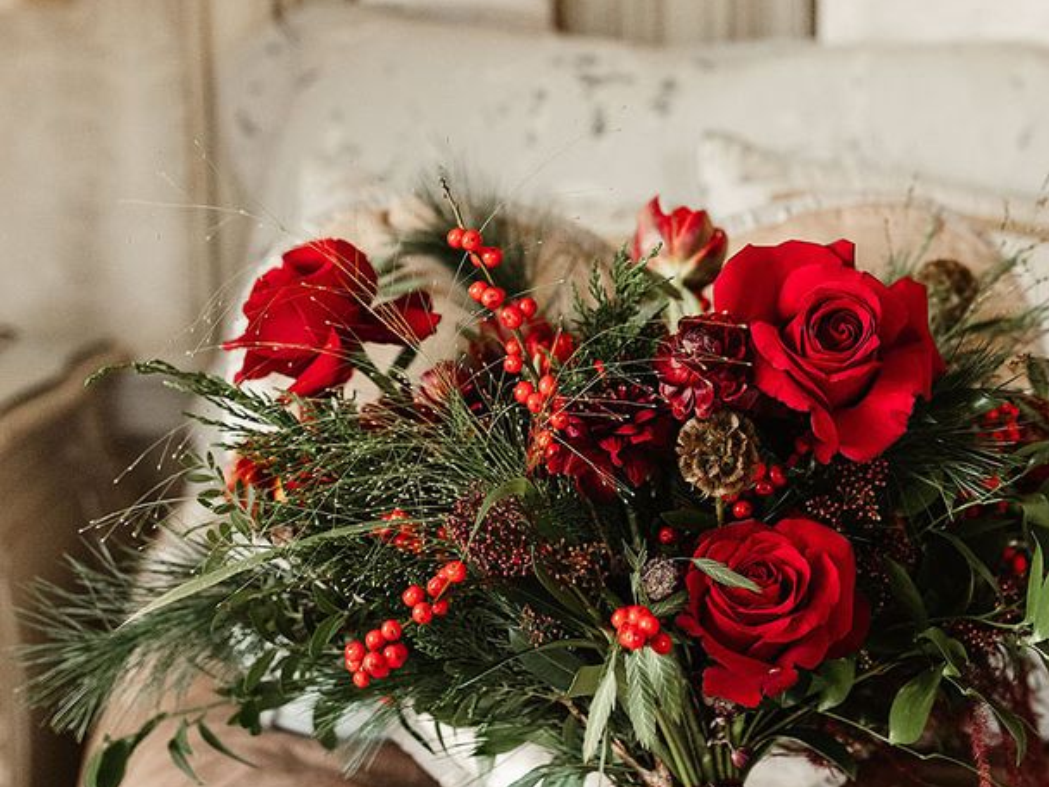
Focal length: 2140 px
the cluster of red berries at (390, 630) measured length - 0.063 metres.
